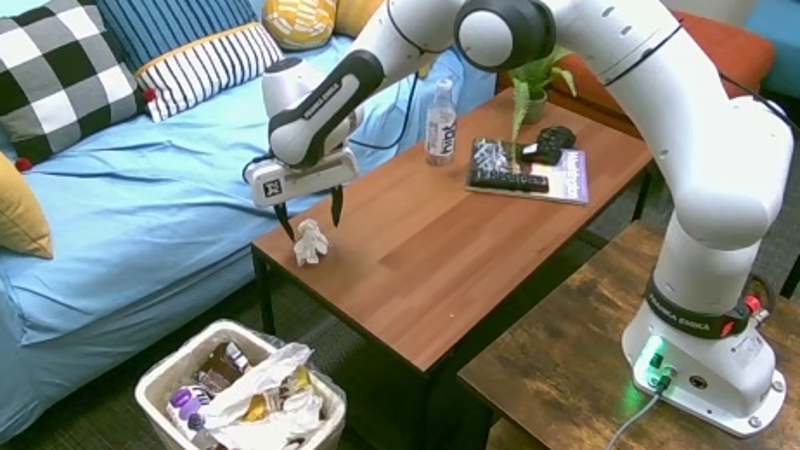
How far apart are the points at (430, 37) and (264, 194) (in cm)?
46.9
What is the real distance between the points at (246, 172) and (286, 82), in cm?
18.9
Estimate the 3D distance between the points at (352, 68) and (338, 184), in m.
0.368
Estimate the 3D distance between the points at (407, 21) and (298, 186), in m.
0.442
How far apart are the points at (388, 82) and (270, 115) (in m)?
0.277
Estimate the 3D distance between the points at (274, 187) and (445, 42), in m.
0.458
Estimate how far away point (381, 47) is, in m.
0.950
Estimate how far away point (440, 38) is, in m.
0.925
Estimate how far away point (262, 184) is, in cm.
121.7
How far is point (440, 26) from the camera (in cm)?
90.8
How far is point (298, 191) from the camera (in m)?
1.252
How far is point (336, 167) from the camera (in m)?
1.262
